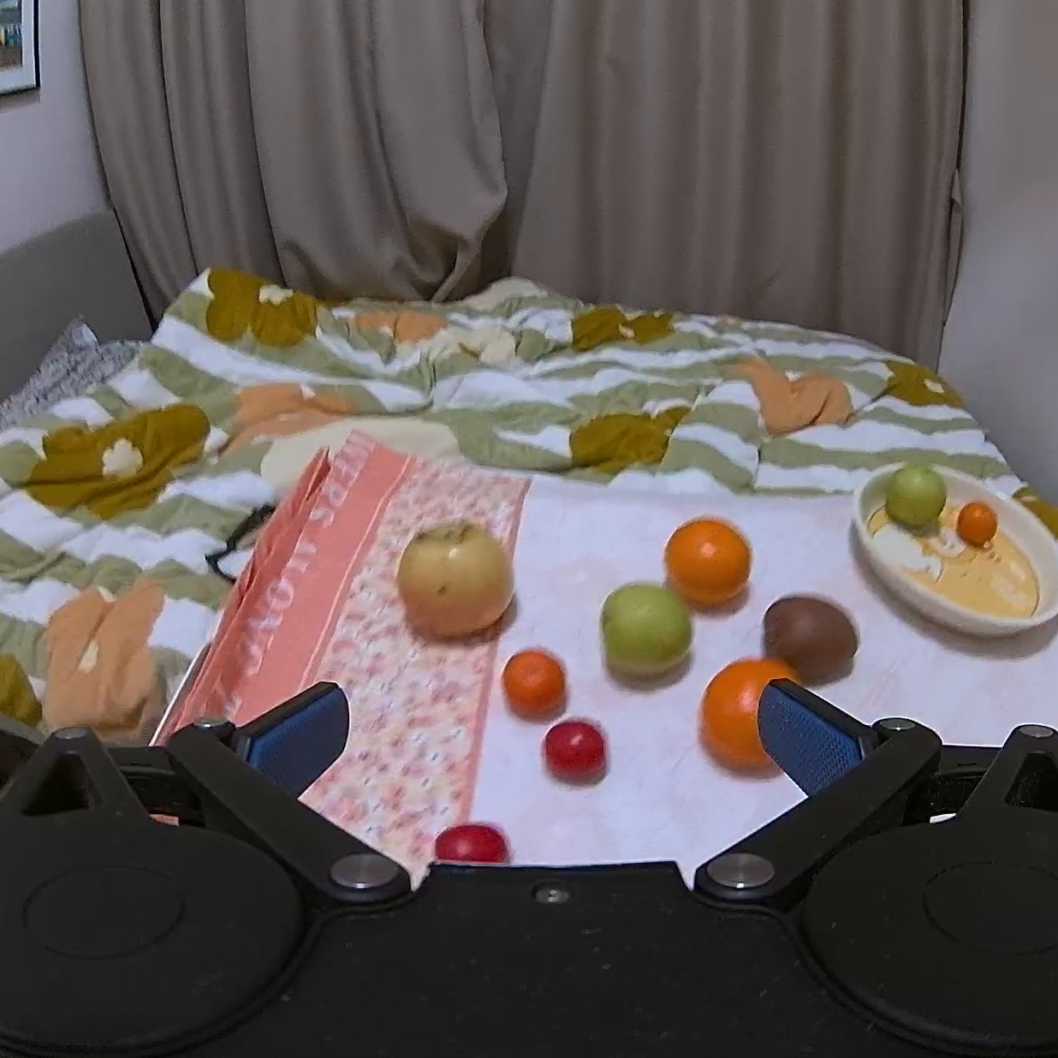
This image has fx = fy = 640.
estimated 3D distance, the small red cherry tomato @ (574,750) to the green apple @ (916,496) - 34.7 centimetres
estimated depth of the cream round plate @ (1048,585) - 40.2 centimetres
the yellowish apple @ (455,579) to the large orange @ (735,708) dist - 17.2 centimetres
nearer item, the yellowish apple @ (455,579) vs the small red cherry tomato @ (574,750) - the small red cherry tomato
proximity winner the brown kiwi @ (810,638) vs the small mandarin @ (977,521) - the brown kiwi
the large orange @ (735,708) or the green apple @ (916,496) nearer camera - the large orange
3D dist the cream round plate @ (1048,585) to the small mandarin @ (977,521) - 8.4 centimetres
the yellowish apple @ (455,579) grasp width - 7.1 centimetres
